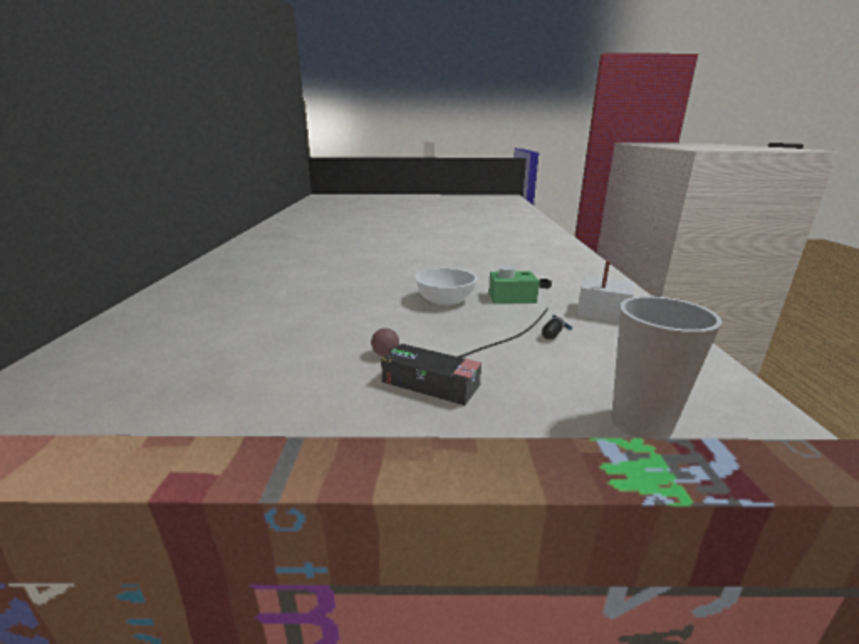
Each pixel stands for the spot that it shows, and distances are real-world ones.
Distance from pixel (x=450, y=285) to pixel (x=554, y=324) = 18.9 centimeters
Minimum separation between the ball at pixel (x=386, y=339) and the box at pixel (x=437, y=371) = 1.4 centimeters
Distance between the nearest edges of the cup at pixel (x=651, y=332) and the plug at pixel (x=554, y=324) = 12.7 centimeters
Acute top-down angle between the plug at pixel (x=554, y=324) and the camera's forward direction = 32 deg
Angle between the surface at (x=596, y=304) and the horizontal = 90 deg
